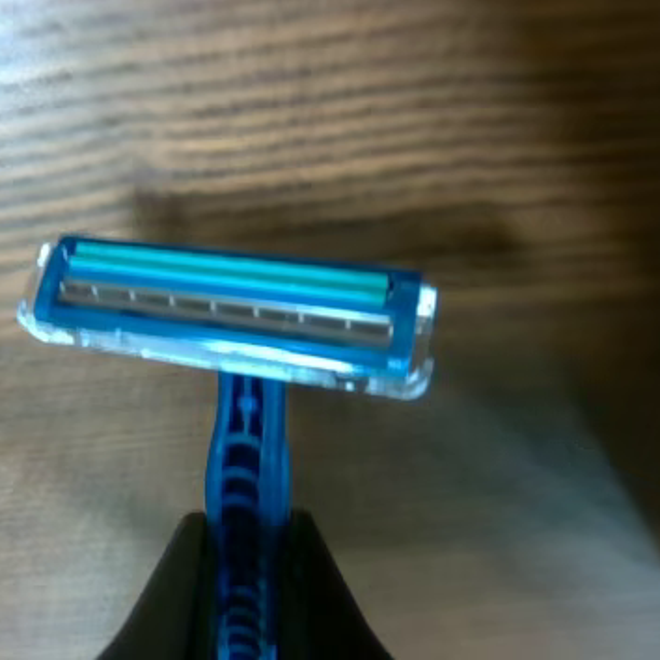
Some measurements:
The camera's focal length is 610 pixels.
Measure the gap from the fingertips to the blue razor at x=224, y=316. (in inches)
approx. 1.8 in
